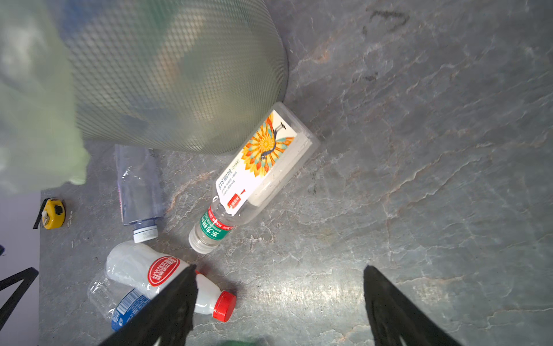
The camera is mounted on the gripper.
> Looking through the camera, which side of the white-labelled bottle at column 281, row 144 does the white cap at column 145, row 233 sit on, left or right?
left
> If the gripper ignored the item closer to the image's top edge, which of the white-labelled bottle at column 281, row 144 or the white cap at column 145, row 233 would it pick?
the white cap
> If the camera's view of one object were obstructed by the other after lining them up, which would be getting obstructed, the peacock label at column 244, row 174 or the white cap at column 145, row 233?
the white cap
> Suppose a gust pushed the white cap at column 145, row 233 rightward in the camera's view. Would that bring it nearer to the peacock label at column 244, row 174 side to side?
yes
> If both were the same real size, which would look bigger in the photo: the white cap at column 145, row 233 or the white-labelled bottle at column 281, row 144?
the white-labelled bottle
